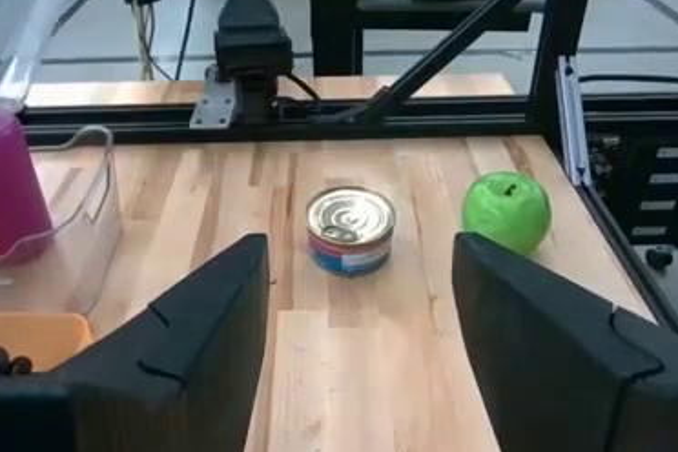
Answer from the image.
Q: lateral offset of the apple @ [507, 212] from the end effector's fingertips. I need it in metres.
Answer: Something like 0.162m right.
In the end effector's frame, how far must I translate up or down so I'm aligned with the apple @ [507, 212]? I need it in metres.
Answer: It's 0.174m down in the gripper's frame.
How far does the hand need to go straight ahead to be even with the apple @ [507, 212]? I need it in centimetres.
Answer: 37.7cm along the approach axis.
